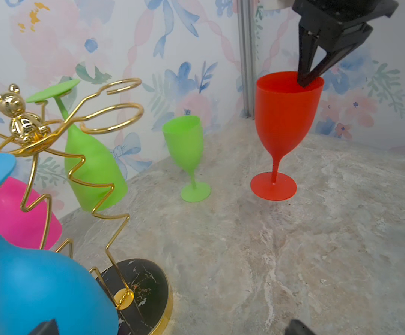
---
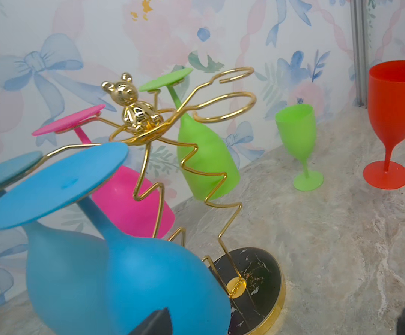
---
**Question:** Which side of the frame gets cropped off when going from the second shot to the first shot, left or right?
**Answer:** left

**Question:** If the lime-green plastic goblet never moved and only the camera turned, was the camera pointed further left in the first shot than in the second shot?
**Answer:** no

